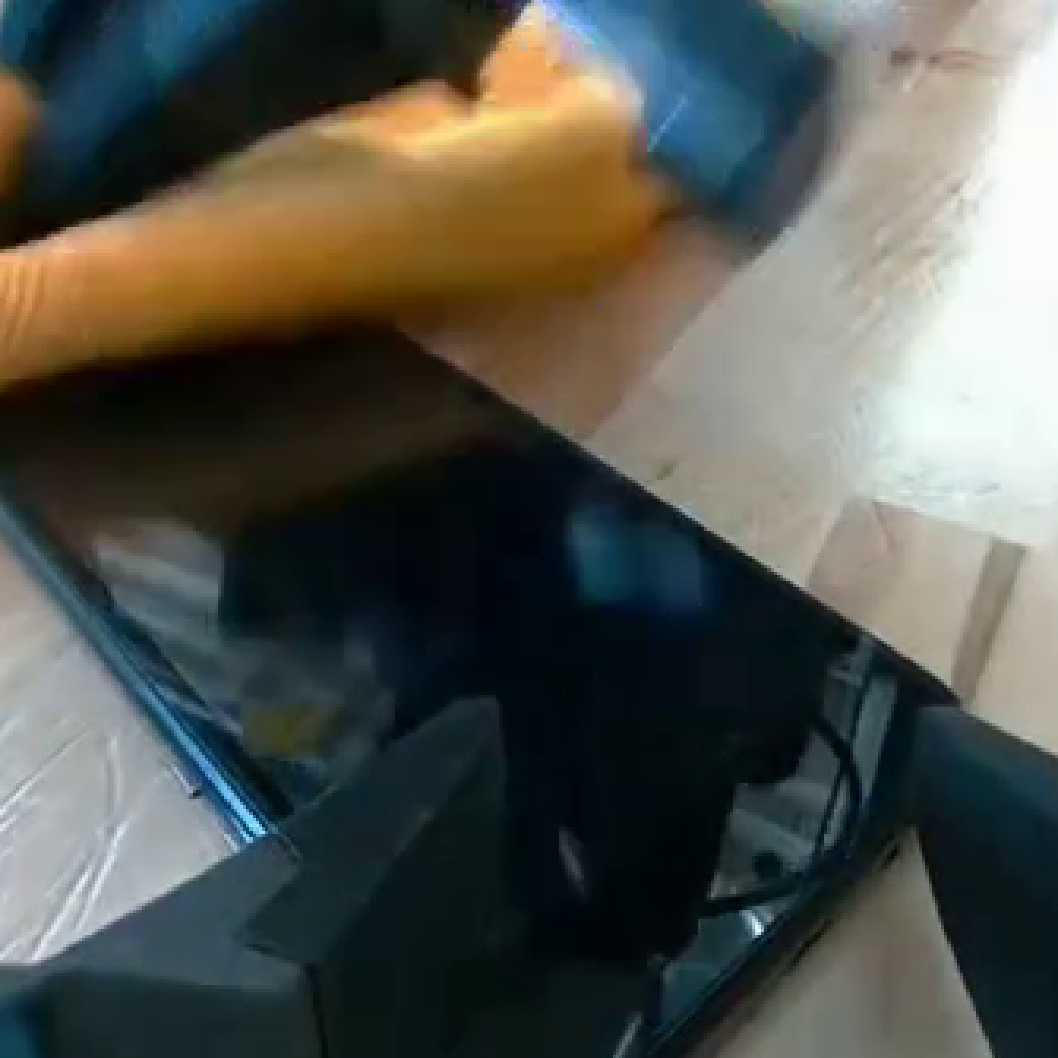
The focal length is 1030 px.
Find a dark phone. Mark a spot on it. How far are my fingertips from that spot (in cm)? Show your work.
Where the fingertips would meet: pixel (699, 754), depth: about 11.0 cm
Dark phone: pixel (333, 551), depth: about 14.3 cm
Ahead = object depth - fingertip depth = 14.3 - 11.0 = 3.3 cm
Right of the fingertips: about -4.8 cm
Down from the fingertips: about -2.2 cm
Distance = sqrt(ahead^2 + right^2 + down^2) = sqrt(3.3^2 + (-4.8)^2 + (-2.2)^2) = 6.2 cm
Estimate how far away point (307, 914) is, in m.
0.064
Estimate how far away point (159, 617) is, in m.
0.133
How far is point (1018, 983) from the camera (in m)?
0.083
